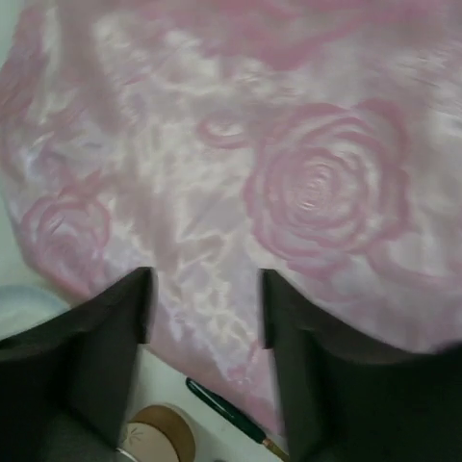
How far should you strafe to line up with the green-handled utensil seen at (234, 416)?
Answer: 0.018 meters right
